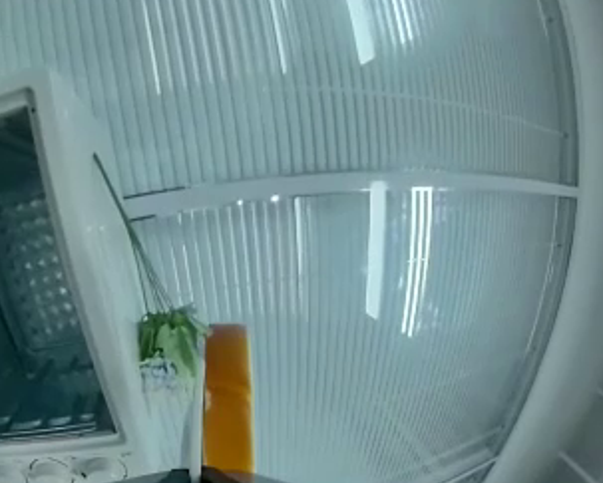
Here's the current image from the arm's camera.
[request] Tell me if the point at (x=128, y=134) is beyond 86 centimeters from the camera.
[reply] no
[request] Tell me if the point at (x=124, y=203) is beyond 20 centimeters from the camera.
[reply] yes
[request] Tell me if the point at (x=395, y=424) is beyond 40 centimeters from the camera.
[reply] yes
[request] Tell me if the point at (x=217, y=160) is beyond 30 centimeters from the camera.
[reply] yes
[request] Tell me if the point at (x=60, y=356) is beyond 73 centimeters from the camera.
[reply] no
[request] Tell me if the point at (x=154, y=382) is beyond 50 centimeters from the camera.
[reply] no
